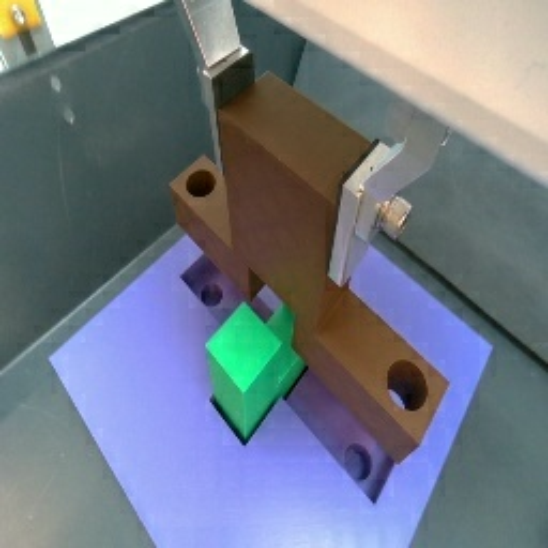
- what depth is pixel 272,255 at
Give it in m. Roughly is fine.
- That's 0.16 metres.
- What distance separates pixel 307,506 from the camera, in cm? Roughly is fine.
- Somewhere near 20 centimetres.
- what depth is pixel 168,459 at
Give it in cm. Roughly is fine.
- Depth: 20 centimetres.
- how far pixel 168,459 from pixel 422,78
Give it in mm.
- Estimated: 201 millimetres.
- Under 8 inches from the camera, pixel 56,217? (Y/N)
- N
